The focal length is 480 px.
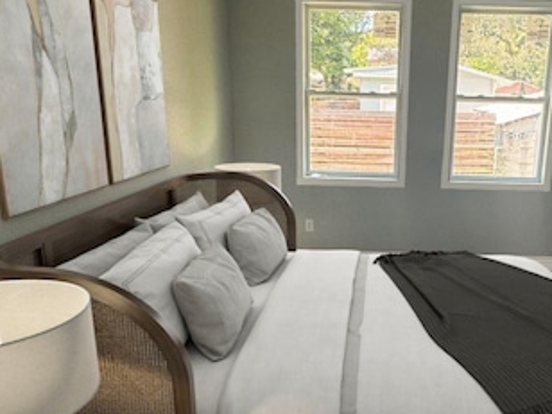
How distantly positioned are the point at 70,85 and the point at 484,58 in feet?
10.2

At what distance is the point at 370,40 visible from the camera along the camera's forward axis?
3917 mm

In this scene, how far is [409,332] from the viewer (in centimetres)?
182

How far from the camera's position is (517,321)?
72.7 inches

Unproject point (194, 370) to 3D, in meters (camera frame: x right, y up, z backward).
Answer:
(-0.25, -0.56, -1.72)

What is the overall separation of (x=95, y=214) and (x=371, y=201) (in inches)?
98.7

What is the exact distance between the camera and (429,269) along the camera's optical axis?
8.09 feet

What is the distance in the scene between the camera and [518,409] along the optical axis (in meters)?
1.35

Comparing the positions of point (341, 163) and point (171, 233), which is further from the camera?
point (341, 163)

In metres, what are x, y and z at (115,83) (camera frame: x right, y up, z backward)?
(-0.69, 0.57, -2.41)

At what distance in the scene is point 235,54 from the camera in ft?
13.6

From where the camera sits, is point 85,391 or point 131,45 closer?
point 85,391

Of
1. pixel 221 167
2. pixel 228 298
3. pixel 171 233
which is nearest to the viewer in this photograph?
pixel 228 298

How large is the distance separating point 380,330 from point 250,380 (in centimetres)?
56

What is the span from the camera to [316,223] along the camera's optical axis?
4.32 metres

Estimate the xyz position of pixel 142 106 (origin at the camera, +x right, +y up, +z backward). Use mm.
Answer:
(-644, 518, -2673)

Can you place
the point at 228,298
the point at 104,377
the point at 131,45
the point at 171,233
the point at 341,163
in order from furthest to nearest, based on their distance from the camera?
the point at 341,163 > the point at 131,45 > the point at 171,233 > the point at 228,298 > the point at 104,377

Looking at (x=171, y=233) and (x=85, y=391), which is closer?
(x=85, y=391)

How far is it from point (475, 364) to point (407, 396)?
0.99 ft

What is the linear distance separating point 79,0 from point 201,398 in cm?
164

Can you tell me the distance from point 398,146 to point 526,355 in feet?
8.65

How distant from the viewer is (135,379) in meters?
1.49

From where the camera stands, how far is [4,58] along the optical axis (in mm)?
1777
